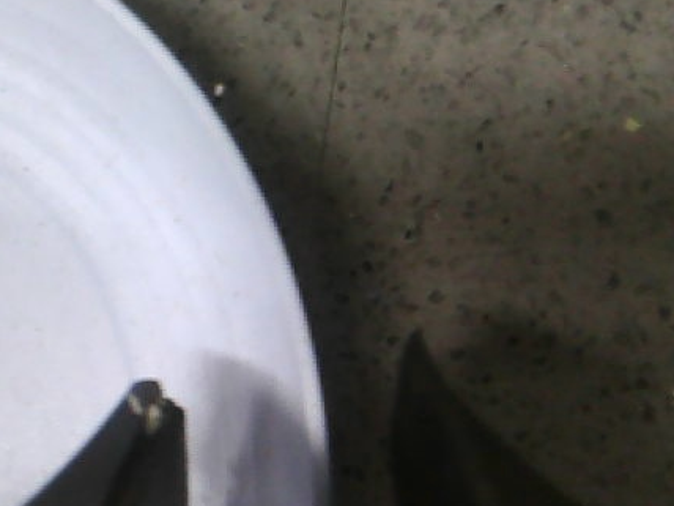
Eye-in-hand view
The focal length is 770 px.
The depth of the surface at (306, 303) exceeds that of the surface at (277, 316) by 0.031 m.
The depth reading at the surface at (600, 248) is 0.142 m.
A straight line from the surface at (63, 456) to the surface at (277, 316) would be 0.058 m long.
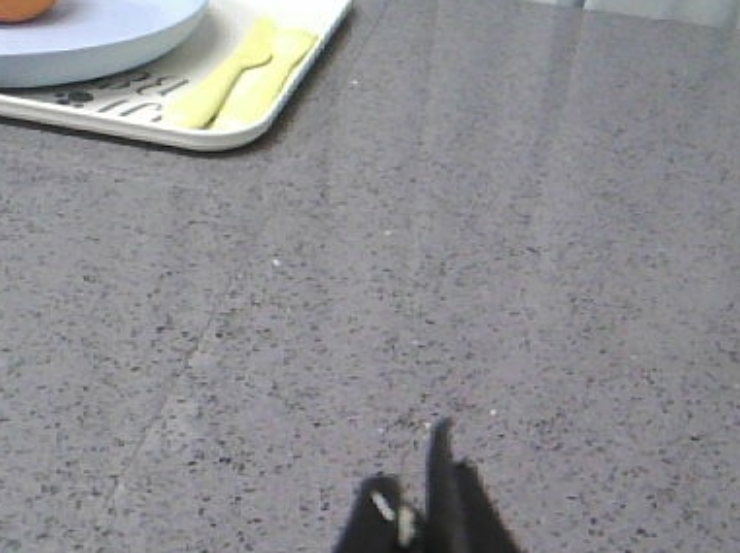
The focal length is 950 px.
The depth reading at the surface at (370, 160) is 0.496 m.
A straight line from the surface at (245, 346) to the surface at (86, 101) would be 0.219 m long.
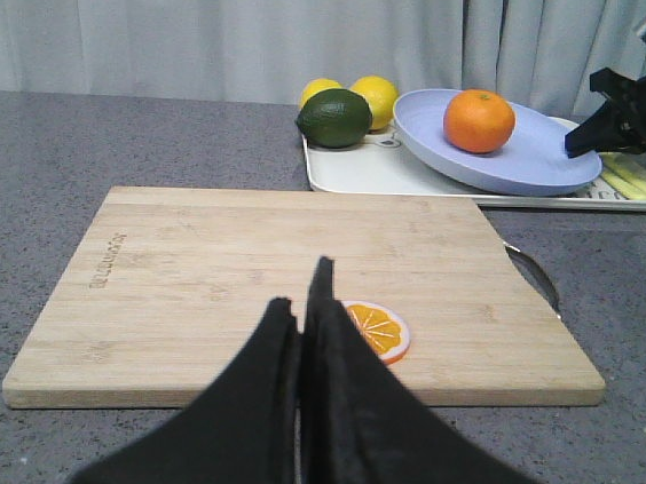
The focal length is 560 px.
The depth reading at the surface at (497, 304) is 0.387 m.
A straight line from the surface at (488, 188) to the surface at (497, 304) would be 0.194 m long.
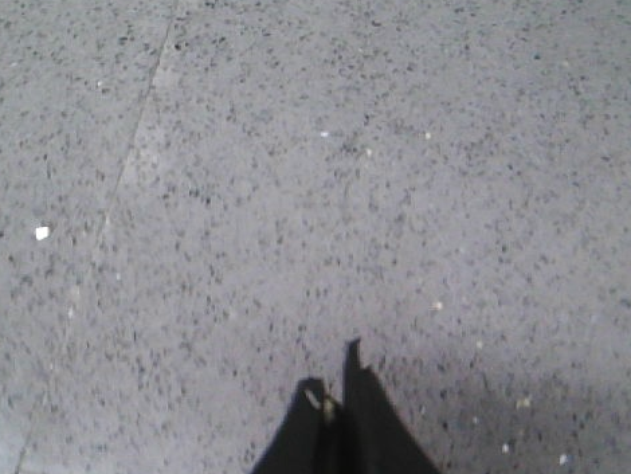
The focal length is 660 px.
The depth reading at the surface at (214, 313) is 0.238 m.
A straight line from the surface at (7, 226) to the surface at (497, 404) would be 0.188 m long.
